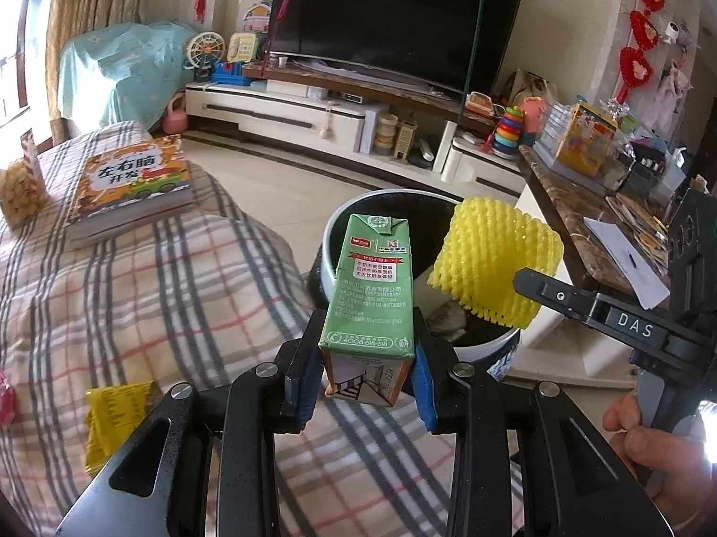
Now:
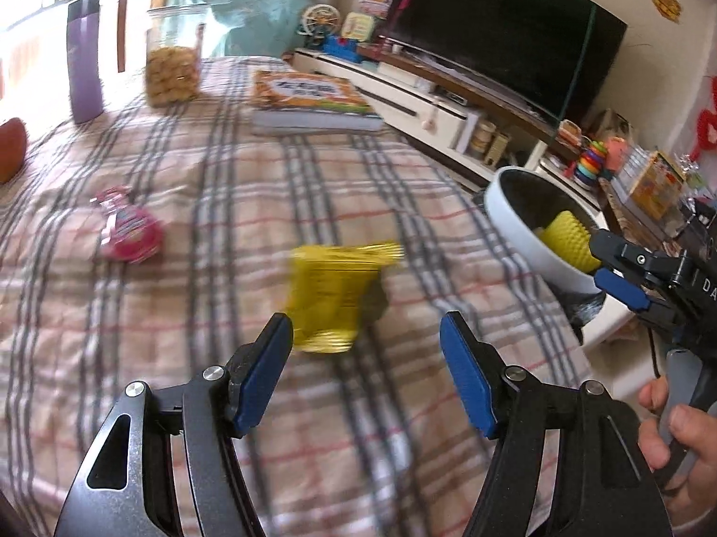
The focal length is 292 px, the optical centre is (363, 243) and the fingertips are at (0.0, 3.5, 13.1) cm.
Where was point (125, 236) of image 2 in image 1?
out of view
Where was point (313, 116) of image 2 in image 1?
[118, 213]
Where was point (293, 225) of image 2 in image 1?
[89, 373]
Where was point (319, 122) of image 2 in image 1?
[125, 217]
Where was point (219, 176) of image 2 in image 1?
[42, 320]
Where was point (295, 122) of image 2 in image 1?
[103, 225]
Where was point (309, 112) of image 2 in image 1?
[113, 209]
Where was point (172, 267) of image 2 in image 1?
[28, 425]
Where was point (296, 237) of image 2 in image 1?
[92, 387]
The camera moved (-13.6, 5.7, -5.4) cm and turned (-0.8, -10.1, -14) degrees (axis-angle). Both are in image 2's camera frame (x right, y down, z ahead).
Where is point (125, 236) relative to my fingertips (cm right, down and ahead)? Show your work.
In image 1: out of view, so can't triangulate
Depth by eye: about 14.0 cm
Right of the camera: about -15.2 cm
Down from the camera: about -0.4 cm
From the fingertips = (right, down, depth) - fingertips = (-15.2, -0.4, 14.0) - (0.0, 3.5, 13.1) = (-15.2, -3.9, 0.9) cm
Would the fingertips close on that exact spot? no
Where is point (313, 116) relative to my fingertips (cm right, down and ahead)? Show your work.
In image 1: (118, 213)
Lens distortion: too large to triangulate
Depth by eye: about 30.8 cm
Right of the camera: about -5.7 cm
Down from the camera: about -14.5 cm
From the fingertips = (right, down, depth) - fingertips = (-5.7, -14.5, 30.8) - (0.0, 3.5, 13.1) = (-5.7, -18.0, 17.7) cm
Would the fingertips close on that exact spot? no
